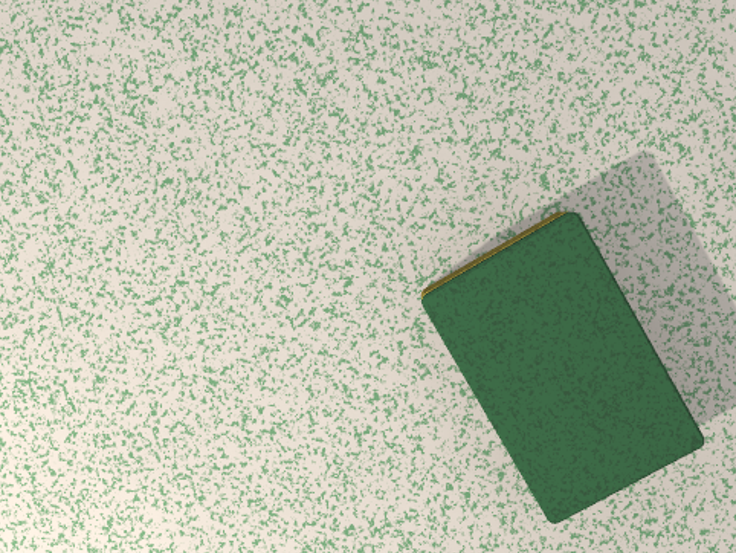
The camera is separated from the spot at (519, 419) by 29.4 cm.
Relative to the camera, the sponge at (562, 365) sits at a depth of 29.2 cm.
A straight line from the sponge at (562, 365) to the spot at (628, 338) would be 2.3 cm long.
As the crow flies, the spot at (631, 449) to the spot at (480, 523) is 6.7 cm.
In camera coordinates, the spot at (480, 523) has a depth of 32.5 cm.
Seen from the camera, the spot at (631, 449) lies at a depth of 29.3 cm.
